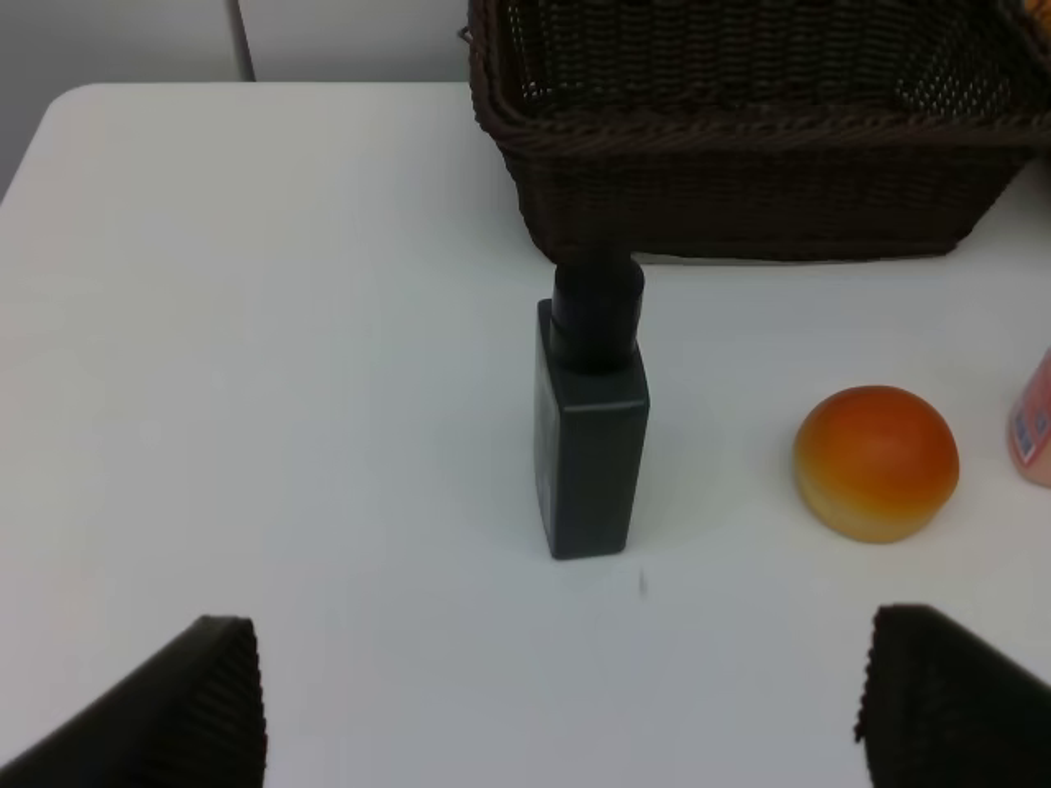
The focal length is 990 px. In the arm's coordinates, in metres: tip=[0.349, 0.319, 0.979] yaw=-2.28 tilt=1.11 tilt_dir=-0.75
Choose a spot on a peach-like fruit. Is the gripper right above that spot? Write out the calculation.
Peach-like fruit: pixel (877, 463)
Going straight down, the gripper lands: below the picture
Error right in the picture: about 0.158 m
Error up in the picture: about 0.188 m
Picture right, in the arm's axes = (cos(yaw), sin(yaw)) = (cos(-2.28), sin(-2.28)) = (-0.651, -0.759)
Picture up, in the arm's axes = (-sin(yaw), cos(yaw)) = (0.759, -0.651)
Move = error right * picture right + error up * picture up = 0.158 * (-0.651, -0.759) + 0.188 * (0.759, -0.651) = (0.040, -0.242) m
Target = tip + move = (0.349, 0.319) + (0.040, -0.242) = (0.389, 0.077) m
Length of the move = sqrt(0.040^2 + (-0.242)^2) = 0.245 m
Lined up (within 0.02 m)? 0.245 >= 0.02, so no
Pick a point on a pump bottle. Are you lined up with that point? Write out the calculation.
Pump bottle: pixel (592, 445)
Going straight down, the gripper lands: below the picture
Error right in the picture: about 0.034 m
Error up in the picture: about 0.162 m
Picture right, in the arm's axes = (cos(yaw), sin(yaw)) = (cos(-2.28), sin(-2.28)) = (-0.651, -0.759)
Picture up, in the arm's axes = (-sin(yaw), cos(yaw)) = (0.759, -0.651)
Move = error right * picture right + error up * picture up = 0.034 * (-0.651, -0.759) + 0.162 * (0.759, -0.651) = (0.101, -0.131) m
Target = tip + move = (0.349, 0.319) + (0.101, -0.131) = (0.450, 0.188) m
Length of the move = sqrt(0.101^2 + (-0.131)^2) = 0.165 m
Lined up (within 0.02 m)? 0.165 >= 0.02, so no
